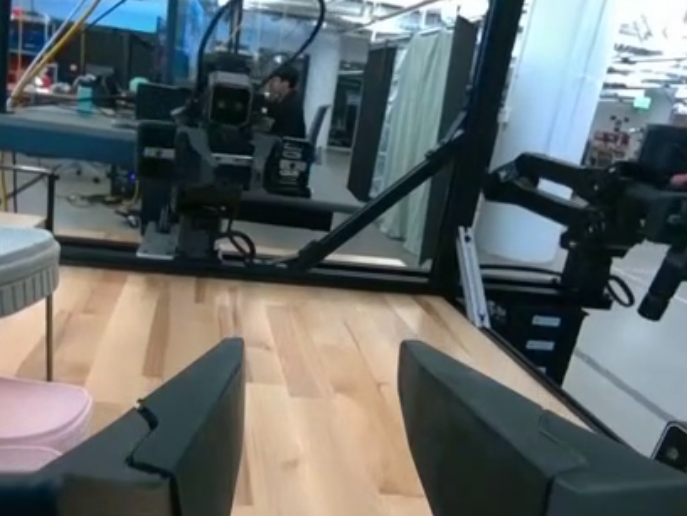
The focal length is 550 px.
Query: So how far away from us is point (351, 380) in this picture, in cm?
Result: 54.8 centimeters
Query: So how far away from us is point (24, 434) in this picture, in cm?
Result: 31.1 centimeters
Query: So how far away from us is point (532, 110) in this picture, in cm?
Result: 388.4 centimeters
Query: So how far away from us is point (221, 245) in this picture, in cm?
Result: 80.1 centimeters
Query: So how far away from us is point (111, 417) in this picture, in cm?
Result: 38.8 centimeters
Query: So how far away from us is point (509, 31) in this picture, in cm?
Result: 75.8 centimeters
